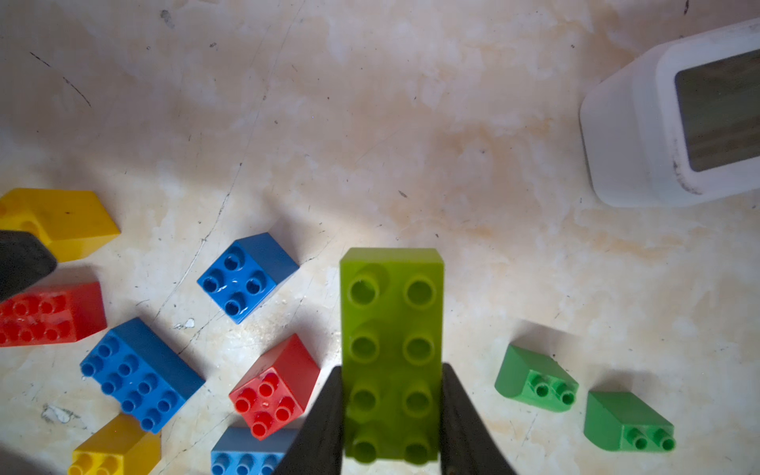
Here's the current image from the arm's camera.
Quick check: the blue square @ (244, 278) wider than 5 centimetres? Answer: no
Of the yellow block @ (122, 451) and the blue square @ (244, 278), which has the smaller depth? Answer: the blue square
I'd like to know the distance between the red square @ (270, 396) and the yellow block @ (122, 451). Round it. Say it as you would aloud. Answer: eleven centimetres
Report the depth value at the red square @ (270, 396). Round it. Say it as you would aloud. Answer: fifteen centimetres
